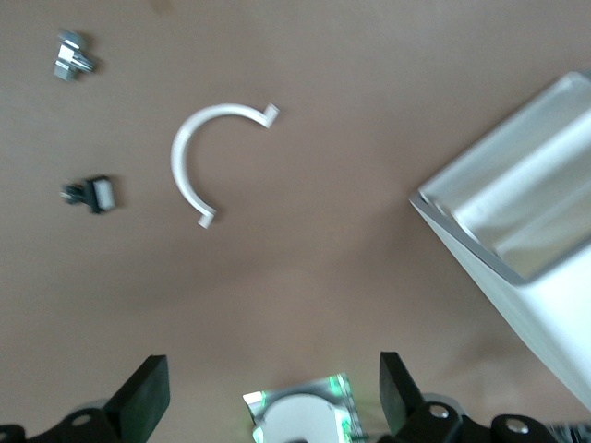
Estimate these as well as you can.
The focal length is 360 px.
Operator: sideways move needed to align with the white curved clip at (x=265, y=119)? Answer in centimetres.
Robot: 3.4 centimetres to the left
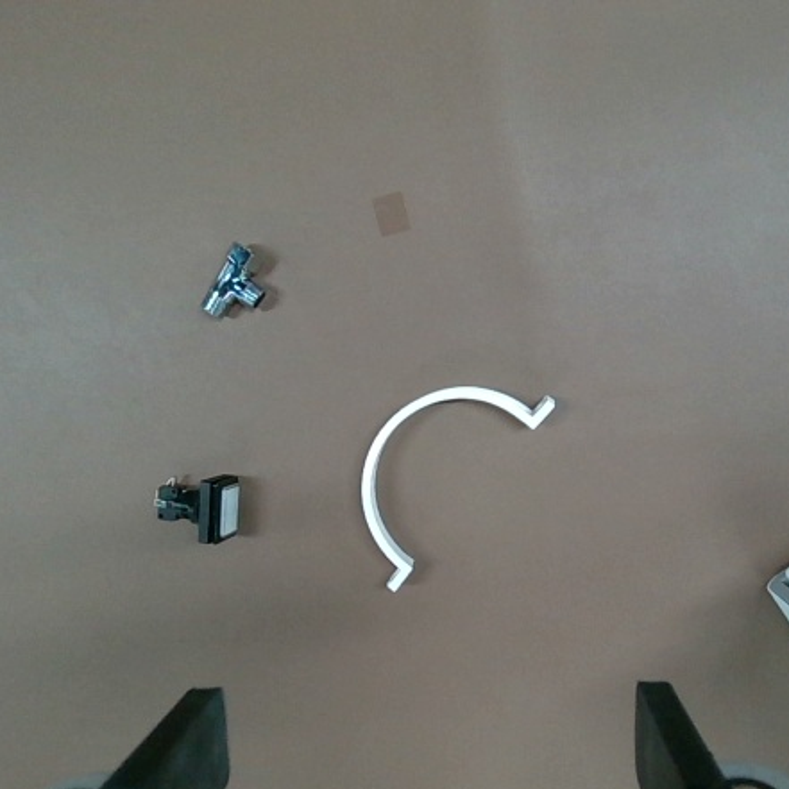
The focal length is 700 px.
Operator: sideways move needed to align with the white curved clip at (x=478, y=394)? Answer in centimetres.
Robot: 1.0 centimetres to the right
